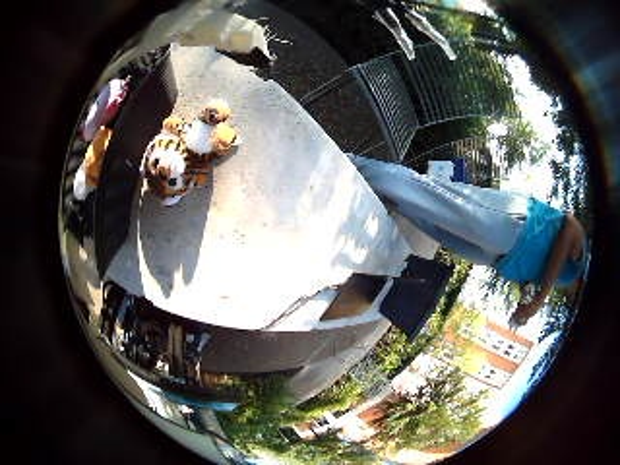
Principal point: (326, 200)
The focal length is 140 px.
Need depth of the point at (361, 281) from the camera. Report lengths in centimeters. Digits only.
55.3
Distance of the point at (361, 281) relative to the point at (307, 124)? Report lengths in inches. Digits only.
22.7
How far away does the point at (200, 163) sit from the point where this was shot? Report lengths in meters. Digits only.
0.175
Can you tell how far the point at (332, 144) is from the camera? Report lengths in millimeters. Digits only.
349
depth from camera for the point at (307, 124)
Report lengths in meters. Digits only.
0.298
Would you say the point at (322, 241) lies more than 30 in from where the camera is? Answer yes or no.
no
